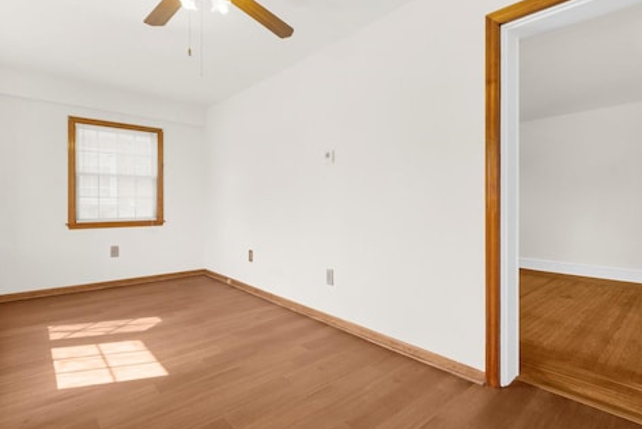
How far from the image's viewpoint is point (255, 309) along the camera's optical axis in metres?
3.58

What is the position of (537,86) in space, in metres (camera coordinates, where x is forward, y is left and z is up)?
(3.61, -2.46, 1.44)

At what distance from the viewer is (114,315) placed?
140 inches

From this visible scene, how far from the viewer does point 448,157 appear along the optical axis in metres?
2.14

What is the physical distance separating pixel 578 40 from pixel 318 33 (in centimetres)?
210

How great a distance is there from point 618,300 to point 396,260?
2.83 metres

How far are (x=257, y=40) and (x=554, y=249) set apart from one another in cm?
499

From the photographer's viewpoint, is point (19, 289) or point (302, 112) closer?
point (302, 112)

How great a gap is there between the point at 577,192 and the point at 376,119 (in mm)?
3965

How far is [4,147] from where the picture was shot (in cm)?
408

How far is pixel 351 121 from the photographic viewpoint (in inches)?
113

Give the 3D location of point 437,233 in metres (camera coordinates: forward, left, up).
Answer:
(2.22, -0.78, -0.12)

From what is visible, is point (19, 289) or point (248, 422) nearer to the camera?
point (248, 422)

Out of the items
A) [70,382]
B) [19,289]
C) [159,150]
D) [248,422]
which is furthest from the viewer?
[159,150]

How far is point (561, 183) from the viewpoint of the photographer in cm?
489

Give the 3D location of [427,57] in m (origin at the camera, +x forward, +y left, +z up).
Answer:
(2.25, -0.73, 1.06)

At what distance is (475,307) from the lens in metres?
2.01

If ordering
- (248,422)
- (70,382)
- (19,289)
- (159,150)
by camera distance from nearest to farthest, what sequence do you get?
(248,422) < (70,382) < (19,289) < (159,150)

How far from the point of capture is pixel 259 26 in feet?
9.11

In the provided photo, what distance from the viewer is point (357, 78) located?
9.18ft

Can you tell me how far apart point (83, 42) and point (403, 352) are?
3.74m

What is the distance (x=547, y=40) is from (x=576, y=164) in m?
2.95

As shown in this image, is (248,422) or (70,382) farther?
(70,382)
